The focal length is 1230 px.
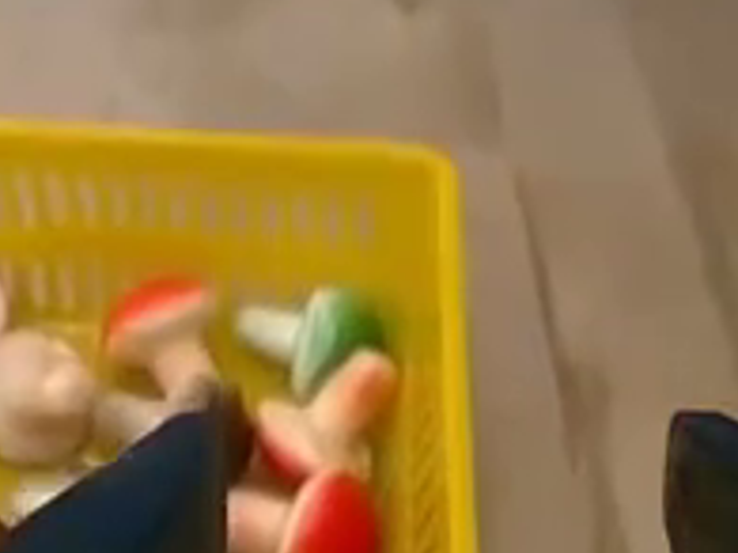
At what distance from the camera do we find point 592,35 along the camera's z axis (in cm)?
40.1

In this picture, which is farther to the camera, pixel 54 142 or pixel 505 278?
pixel 505 278

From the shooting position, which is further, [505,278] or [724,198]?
[724,198]

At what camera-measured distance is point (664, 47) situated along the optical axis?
401 mm

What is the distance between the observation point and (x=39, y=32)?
37.9 cm

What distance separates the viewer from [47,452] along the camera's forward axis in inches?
10.30

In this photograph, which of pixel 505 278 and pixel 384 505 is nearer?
pixel 384 505

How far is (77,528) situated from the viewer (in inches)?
3.19

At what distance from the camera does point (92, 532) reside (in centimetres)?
8.0

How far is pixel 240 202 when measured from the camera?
27.7 centimetres

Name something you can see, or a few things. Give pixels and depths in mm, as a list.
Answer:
- yellow basket (66, 403): 258 mm

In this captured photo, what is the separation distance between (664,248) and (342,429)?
12.4 cm

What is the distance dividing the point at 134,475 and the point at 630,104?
12.29 inches

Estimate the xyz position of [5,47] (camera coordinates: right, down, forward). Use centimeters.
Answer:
(-11.2, -7.0, 37.4)

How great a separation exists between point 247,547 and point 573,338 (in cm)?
11.1

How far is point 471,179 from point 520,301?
0.152 ft

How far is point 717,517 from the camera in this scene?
9.7 centimetres

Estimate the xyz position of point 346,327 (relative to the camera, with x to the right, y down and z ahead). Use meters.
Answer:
(-0.005, 0.011, 0.274)
